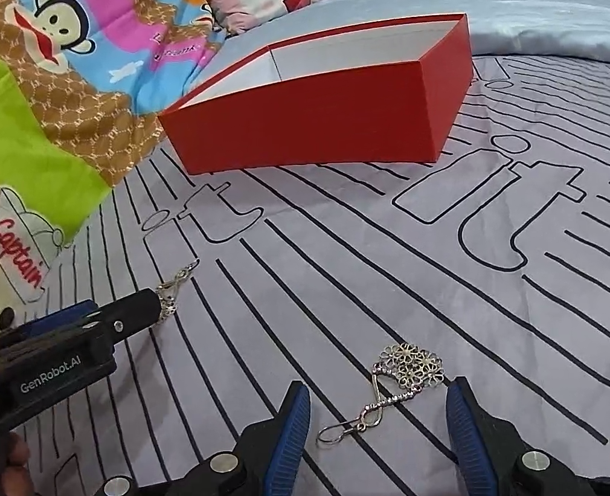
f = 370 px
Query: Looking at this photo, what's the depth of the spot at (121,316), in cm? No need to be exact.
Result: 16
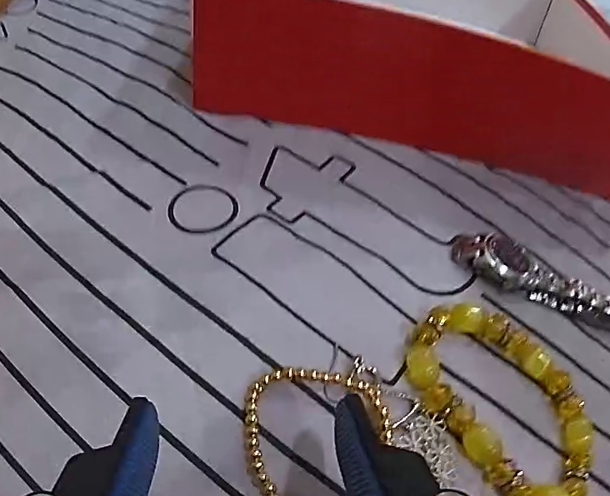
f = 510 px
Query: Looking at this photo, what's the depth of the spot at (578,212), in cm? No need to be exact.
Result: 23
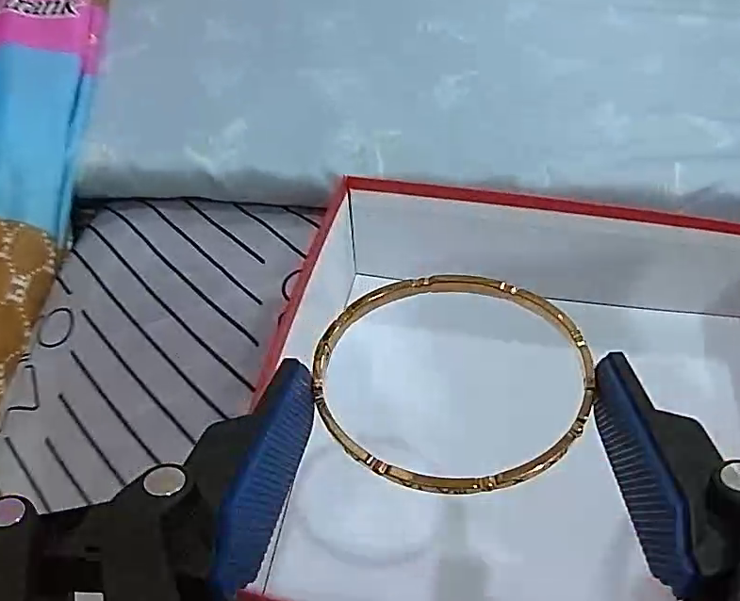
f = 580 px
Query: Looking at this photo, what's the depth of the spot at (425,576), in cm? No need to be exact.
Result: 21
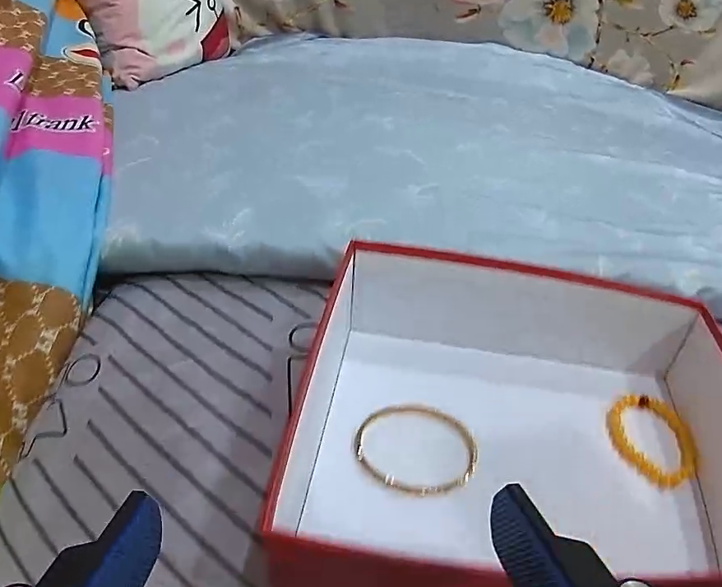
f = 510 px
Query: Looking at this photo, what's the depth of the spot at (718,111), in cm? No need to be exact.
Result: 94
